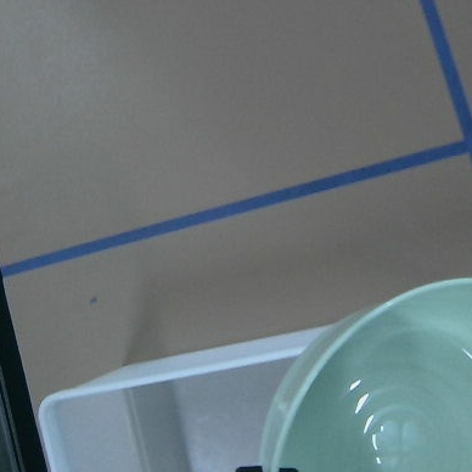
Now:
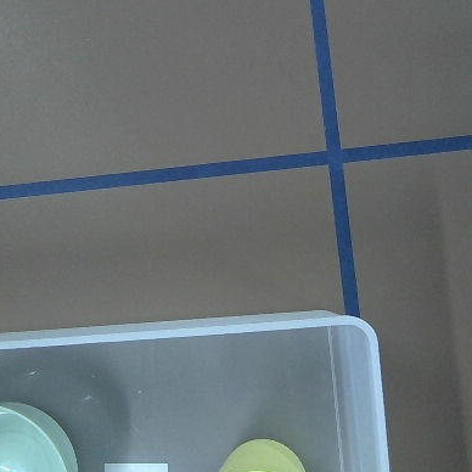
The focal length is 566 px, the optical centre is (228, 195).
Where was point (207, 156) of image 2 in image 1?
[346, 164]
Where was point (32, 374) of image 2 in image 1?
[218, 390]
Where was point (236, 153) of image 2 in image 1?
[374, 157]
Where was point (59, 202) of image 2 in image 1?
[214, 230]
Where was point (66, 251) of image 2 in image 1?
[229, 274]
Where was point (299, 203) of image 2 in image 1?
[445, 195]
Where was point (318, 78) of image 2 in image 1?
[442, 70]
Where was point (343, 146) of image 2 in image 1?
out of view
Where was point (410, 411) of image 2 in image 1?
out of view
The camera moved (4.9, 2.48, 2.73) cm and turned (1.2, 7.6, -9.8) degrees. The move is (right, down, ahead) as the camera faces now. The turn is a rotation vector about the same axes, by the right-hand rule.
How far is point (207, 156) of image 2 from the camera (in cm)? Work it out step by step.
Match in image 1: (346, 164)
Lens distortion: small
Corrected for the turn = (346, 164) rotated by (-1.2, -7.6, 9.8) degrees = (272, 190)
Shift in x = 272 − 207 = 65 px
Pixels from centre = 272 − 228 = 44 px
Depth = (focal length × move right − pixels from centre × move ahead) / shift = (566 × 4.9 − 44 × 2.73) / 65 = (2773.4 − 120.12) / 65 = 2653.28 / 65 = 40.8 cm
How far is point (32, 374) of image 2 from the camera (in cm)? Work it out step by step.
Match in image 1: (218, 390)
Lens distortion: small
Corrected for the turn = (218, 390) rotated by (-1.2, -7.6, 9.8) degrees = (107, 395)
Shift in x = 107 − 32 = 75 px
Pixels from centre = 107 − 228 = -121 px
Depth = (focal length × move right − pixels from centre × move ahead) / shift = (566 × 4.9 − (-121) × 2.73) / 75 = (2773.4 − (-330.33)) / 75 = 3103.73 / 75 = 41.4 cm
